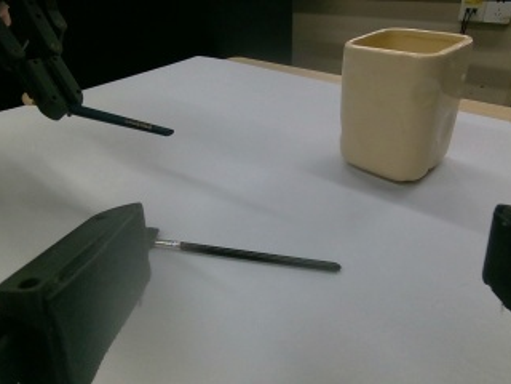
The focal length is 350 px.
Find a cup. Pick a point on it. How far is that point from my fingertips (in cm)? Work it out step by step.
Where the fingertips would meet: pixel (311, 217), depth ≈ 11.2 cm
Cup: pixel (403, 101), depth ≈ 25.6 cm
Forward = object depth − fingertip depth = 25.6 − 11.2 = 14.4 cm
Right of the fingertips ≈ 8.0 cm
Down from the fingertips ≈ -7.5 cm
Distance = √(forward² + right² + down²) = √(14.4² + 8.0² + (-7.5)²) = 18.1 cm
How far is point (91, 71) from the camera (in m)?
0.870
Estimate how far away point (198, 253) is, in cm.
24.7
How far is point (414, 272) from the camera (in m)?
0.221
